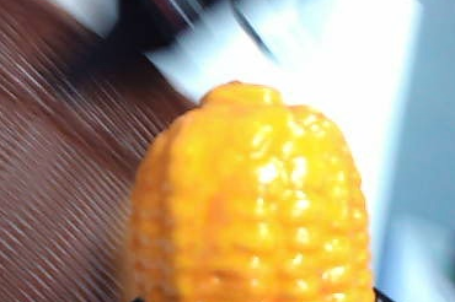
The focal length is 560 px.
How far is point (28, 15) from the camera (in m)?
0.37
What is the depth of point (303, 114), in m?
0.10
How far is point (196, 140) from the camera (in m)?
0.10
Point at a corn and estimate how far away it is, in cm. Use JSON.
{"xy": [249, 257], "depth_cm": 9.2}
